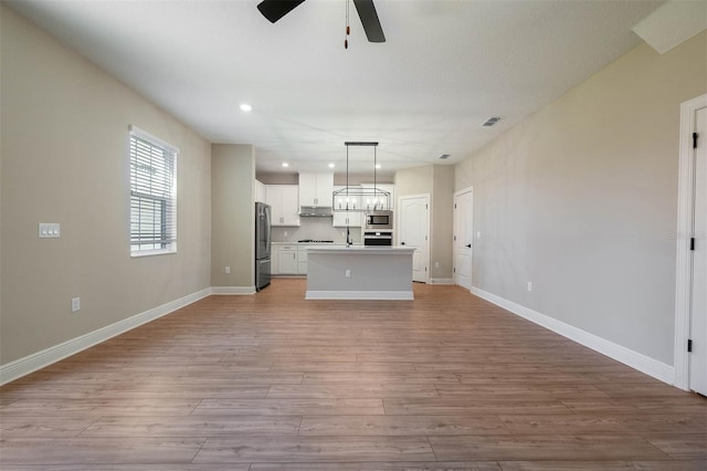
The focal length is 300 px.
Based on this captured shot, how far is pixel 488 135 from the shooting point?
189 inches

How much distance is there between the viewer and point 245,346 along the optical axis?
117 inches

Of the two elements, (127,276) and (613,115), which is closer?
(613,115)

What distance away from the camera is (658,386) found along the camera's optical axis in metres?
2.22

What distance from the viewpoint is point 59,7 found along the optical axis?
2.19m

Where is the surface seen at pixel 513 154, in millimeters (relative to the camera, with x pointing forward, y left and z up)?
(4441, -2395, 1218)

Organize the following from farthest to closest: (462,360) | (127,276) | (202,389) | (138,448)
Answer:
(127,276) > (462,360) > (202,389) > (138,448)

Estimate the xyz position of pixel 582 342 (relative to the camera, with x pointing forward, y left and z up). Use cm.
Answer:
(305, -236, -110)

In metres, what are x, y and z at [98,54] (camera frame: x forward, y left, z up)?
(2.77, 2.38, 1.69)

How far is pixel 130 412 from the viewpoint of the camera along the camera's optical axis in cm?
185

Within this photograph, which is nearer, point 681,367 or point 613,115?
point 681,367

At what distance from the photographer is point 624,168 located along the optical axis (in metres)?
2.64

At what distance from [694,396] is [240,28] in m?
4.34

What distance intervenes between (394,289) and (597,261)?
294cm

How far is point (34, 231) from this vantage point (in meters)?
2.38

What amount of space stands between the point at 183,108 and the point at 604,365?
5.43 m

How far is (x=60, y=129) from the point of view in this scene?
8.52ft

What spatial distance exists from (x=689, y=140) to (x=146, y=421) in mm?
4116

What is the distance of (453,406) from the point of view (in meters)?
1.94

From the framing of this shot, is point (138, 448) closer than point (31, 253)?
Yes

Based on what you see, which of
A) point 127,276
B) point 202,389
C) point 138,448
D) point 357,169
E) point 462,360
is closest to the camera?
point 138,448

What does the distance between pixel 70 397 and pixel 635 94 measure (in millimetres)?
4968

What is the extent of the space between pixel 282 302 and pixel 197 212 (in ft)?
6.80
